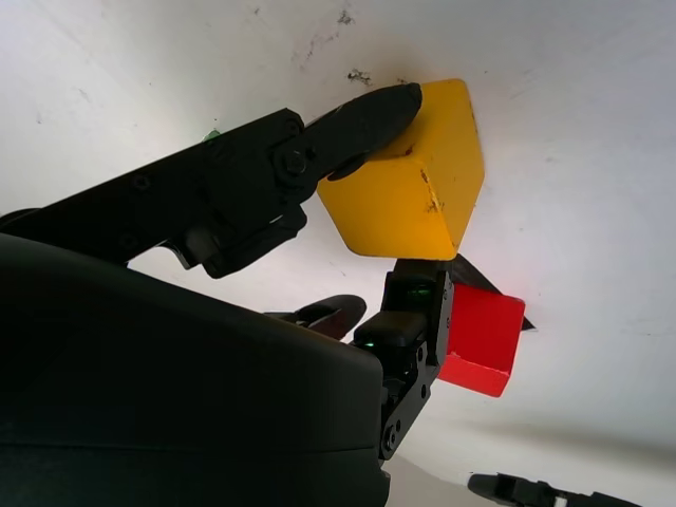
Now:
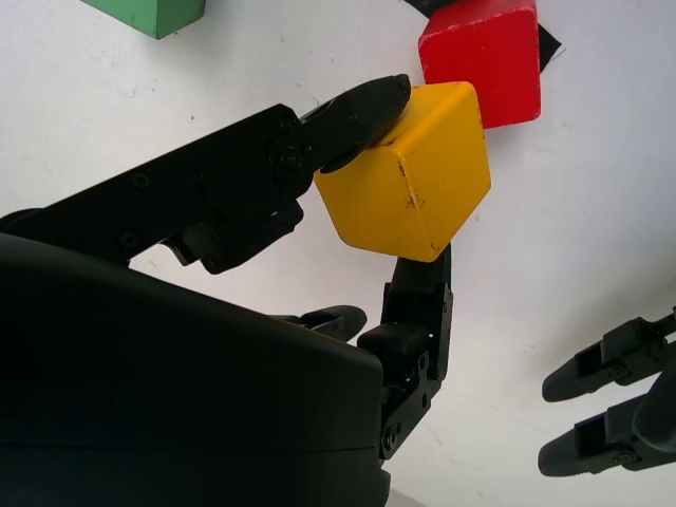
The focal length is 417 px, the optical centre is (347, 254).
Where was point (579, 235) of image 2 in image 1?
[519, 392]
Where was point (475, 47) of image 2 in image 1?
[468, 369]
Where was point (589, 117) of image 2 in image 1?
[544, 359]
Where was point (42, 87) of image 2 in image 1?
[88, 174]
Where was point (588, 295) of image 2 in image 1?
[516, 413]
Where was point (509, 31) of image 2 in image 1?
[492, 375]
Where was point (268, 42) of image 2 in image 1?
[310, 241]
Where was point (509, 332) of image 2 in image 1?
[455, 405]
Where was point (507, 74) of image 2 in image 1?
[485, 383]
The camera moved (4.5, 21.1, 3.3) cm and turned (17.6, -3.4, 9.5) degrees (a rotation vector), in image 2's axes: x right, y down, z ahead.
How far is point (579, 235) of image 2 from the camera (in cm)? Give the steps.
Match in image 1: (519, 392)
Lens distortion: small
Without the rotation = (519, 392) rotated by (-17.6, 3.4, -9.5) degrees = (616, 521)
Parallax in y = 521 − 235 = 286 px
Pixels from centre = 521 − 254 = 267 px
Depth = (focal length × move down − pixels from centre × move ahead) / parallax = (417 × 21.1 − 267 × 3.3) / 286 = (8798.7 − 881.1) / 286 = 7917.6 / 286 = 27.7 cm
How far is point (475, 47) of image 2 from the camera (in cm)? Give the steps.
Match in image 1: (468, 369)
Lens distortion: small
Without the rotation = (468, 369) rotated by (-17.6, 3.4, -9.5) degrees = (547, 500)
Parallax in y = 500 − 47 = 453 px
Pixels from centre = 500 − 254 = 246 px
Depth = (focal length × move down − pixels from centre × move ahead) / parallax = (417 × 21.1 − 246 × 3.3) / 453 = (8798.7 − 811.8) / 453 = 7986.9 / 453 = 17.6 cm
